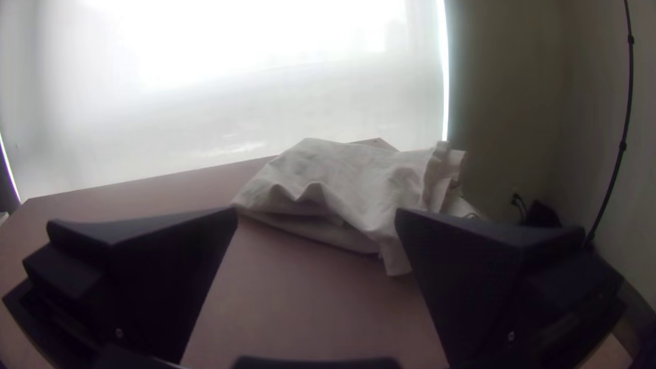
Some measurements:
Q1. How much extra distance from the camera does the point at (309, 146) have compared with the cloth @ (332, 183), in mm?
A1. by 102 mm

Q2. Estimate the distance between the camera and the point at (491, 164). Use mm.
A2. Maybe 899 mm.

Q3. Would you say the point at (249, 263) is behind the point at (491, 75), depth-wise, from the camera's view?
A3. no

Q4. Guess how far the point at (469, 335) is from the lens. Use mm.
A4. Roughly 58 mm.

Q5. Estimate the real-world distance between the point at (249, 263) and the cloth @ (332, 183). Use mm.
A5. Best guess: 140 mm.

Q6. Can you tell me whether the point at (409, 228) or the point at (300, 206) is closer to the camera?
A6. The point at (409, 228) is closer to the camera.

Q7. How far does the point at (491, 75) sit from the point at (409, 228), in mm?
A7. They're about 914 mm apart.

